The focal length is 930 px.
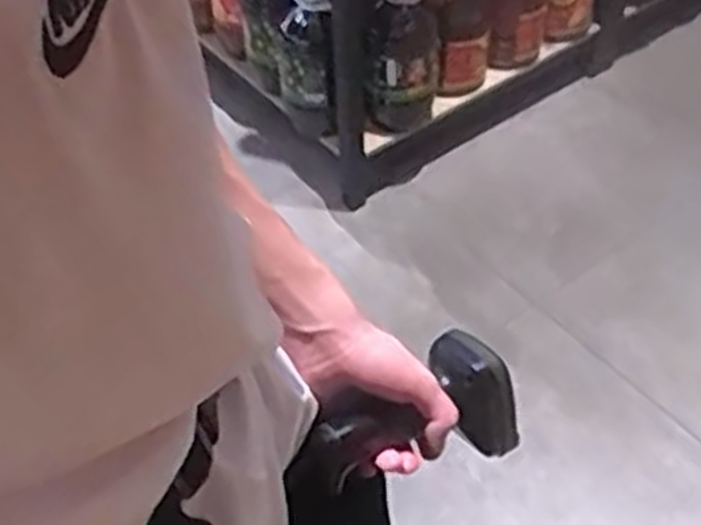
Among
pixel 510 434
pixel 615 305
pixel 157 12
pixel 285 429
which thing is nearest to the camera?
pixel 157 12

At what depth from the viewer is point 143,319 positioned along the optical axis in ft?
1.050

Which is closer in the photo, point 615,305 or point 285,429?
point 285,429

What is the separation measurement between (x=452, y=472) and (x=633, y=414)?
352 mm

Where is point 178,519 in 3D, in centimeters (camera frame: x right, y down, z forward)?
(-8.2, 12.3, 43.3)

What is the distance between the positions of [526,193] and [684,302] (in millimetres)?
395

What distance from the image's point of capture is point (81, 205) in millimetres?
274

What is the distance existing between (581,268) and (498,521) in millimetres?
585

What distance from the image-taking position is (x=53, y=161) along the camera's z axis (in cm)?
25.9

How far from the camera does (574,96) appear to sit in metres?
2.176

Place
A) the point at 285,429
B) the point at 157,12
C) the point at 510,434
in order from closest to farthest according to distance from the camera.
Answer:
the point at 157,12, the point at 285,429, the point at 510,434

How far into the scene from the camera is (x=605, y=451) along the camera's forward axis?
158.6cm

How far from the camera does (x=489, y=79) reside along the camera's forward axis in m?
2.048

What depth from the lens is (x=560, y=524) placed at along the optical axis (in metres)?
1.477

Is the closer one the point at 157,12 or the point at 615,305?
the point at 157,12

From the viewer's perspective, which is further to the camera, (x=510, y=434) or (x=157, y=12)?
(x=510, y=434)

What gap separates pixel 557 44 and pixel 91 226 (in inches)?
75.49

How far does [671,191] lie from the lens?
198.5cm

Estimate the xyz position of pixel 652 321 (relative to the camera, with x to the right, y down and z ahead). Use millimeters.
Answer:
(564, 112, 1747)

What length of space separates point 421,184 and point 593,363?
0.535 meters

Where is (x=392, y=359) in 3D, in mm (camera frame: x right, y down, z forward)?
(27, 62, 590)

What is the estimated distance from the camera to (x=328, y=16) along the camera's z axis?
1.700m

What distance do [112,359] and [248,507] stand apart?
0.192 m
